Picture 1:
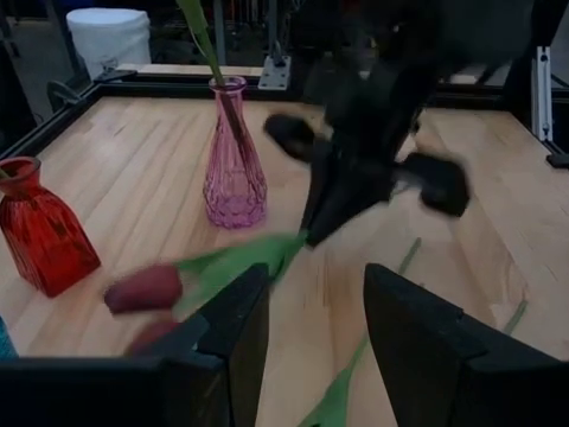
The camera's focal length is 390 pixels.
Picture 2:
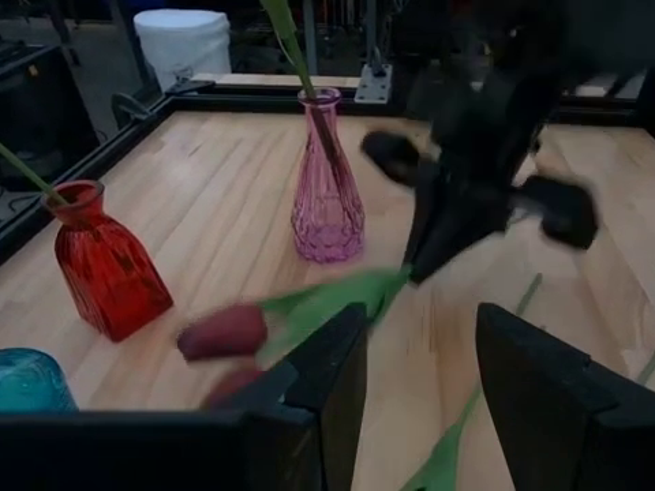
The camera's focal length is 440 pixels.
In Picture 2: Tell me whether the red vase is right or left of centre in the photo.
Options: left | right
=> left
